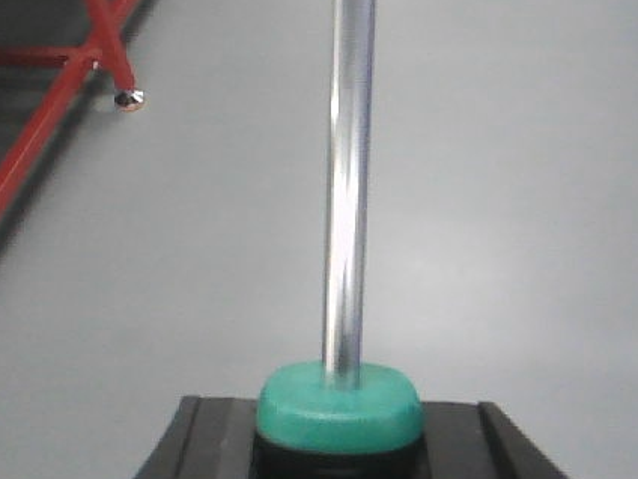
camera range to pixel <378, 187> - 164 cm
depth to pixel <521, 294> - 144 cm
pixel <521, 294> to pixel <476, 11> straight line - 97 cm
